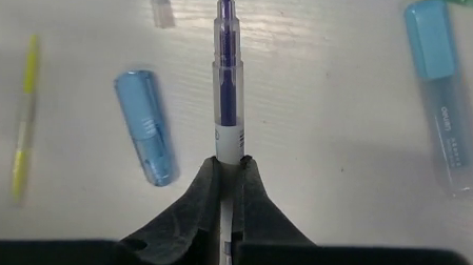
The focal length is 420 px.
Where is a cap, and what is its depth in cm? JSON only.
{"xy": [136, 86], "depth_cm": 28.8}
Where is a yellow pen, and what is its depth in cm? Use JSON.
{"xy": [28, 100], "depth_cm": 32.8}
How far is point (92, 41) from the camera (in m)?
0.307
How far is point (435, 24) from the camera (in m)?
0.230
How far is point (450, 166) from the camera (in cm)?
24.3
